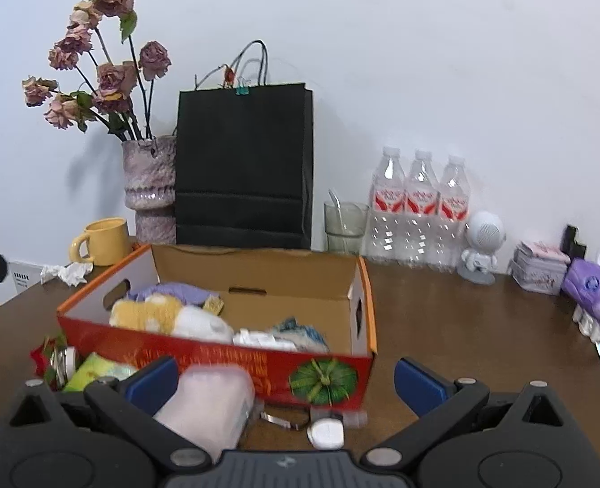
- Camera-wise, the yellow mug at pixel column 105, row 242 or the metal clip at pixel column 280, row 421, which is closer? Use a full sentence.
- Looking at the yellow mug at pixel column 105, row 242 and the metal clip at pixel column 280, row 421, the camera sits closer to the metal clip.
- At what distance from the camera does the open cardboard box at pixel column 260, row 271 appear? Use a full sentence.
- In camera coordinates, the open cardboard box at pixel column 260, row 271 has a depth of 490 mm.
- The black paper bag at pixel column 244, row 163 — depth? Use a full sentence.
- The camera sees the black paper bag at pixel column 244, row 163 at a depth of 574 mm.
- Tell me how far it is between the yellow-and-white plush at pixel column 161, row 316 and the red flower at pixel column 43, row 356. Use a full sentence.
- distance from the yellow-and-white plush at pixel column 161, row 316 to the red flower at pixel column 43, row 356 is roughly 143 mm
